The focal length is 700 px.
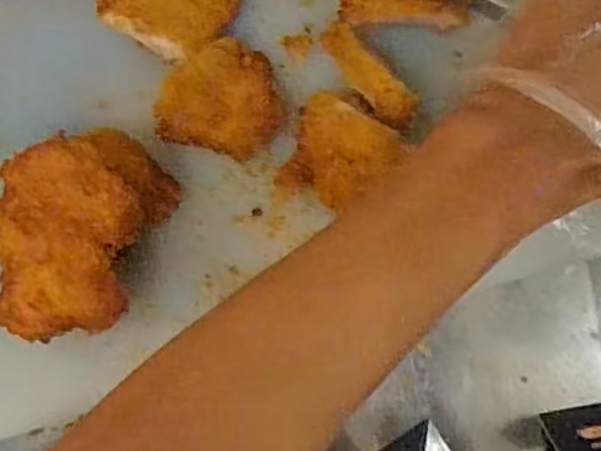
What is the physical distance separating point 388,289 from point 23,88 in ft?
0.845

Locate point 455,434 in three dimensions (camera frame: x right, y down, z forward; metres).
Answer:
(0.078, 0.104, 0.362)

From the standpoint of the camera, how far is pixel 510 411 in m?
0.361

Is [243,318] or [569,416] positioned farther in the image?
[569,416]

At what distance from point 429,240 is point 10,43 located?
27.0cm

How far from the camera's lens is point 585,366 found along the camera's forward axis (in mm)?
356

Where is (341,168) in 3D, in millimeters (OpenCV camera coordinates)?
(20, -27, 334)

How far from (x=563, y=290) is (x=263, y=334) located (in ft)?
0.646

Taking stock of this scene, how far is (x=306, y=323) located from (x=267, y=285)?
0.018 metres

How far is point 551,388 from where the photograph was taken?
0.358 m

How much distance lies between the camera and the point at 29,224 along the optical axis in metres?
0.328

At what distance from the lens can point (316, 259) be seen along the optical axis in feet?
0.769

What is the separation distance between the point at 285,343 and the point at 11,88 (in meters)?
0.247

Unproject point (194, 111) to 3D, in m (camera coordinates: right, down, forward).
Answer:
(-0.054, -0.058, 0.350)

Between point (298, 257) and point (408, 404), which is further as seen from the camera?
point (408, 404)

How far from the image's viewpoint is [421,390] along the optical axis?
1.199 feet

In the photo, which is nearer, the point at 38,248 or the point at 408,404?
the point at 38,248

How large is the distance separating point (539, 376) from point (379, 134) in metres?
0.148

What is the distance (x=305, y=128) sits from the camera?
0.350 m

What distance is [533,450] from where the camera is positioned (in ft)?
1.182

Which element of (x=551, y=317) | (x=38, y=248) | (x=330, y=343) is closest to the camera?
(x=330, y=343)

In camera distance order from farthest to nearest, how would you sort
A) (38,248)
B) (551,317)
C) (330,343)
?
(551,317) → (38,248) → (330,343)

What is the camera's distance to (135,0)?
344 mm
